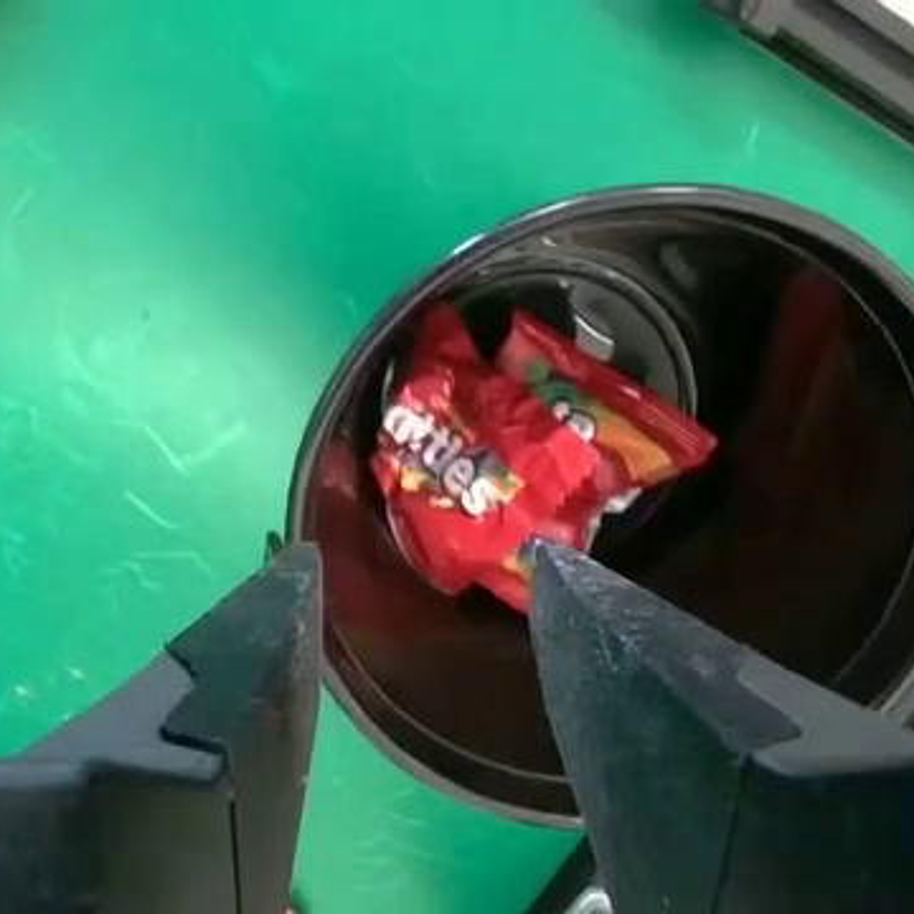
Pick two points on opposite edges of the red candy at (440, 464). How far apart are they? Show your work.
Physical size ≈ 5.8 cm
Edges: (389, 516), (522, 383)
Apparent size = sqrt((522 - 389)^2 + (516 - 383)^2) = 188 px
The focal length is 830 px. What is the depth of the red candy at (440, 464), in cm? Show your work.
Depth = focal length * physical size / apparent size = 830 * 5.8 / 188 = 25.6 cm
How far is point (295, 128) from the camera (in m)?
0.26
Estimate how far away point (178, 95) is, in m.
0.26
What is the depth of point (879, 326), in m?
0.17
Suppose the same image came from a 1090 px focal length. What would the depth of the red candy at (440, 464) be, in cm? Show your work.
Depth = focal length * physical size / apparent size = 1090 * 5.8 / 188 = 33.6 cm
